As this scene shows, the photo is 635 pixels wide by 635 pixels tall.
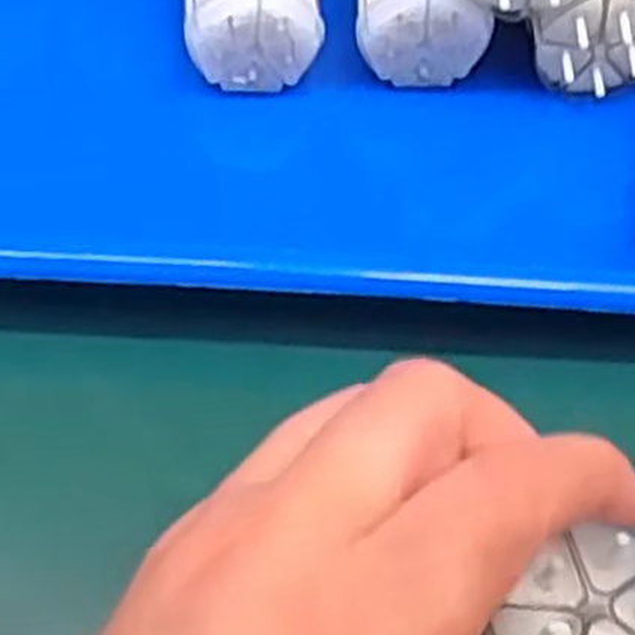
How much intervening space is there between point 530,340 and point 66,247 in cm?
14.3

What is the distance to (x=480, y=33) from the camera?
0.315 m

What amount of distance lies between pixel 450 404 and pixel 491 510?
0.029 m

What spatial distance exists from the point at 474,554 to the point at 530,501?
1.5 cm

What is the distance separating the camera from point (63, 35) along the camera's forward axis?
352mm

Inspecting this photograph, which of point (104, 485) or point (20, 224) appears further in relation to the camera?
point (20, 224)

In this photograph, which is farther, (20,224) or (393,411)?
(20,224)

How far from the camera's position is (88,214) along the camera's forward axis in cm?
33.3

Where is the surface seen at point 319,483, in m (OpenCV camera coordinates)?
(0.000, 0.028, 0.177)

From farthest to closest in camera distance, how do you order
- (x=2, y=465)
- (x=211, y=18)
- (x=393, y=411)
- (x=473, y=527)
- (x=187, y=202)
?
(x=187, y=202)
(x=211, y=18)
(x=2, y=465)
(x=393, y=411)
(x=473, y=527)

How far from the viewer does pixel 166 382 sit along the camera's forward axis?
0.288 meters

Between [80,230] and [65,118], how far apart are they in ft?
0.134

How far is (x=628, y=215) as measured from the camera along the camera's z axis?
1.007 feet

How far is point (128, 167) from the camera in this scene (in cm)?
34.4

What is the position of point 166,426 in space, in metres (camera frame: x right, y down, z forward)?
(-0.041, 0.030, 0.281)

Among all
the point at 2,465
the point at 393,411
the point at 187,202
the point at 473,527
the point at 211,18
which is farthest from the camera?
the point at 187,202

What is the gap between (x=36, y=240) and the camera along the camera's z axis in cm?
32.2

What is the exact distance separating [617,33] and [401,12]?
0.063 m

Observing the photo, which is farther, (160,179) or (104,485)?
(160,179)

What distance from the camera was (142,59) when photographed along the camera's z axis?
35.7 cm

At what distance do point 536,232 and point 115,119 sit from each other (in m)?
0.141

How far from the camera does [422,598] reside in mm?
158

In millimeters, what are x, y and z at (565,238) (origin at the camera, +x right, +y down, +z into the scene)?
(73, -23, 312)
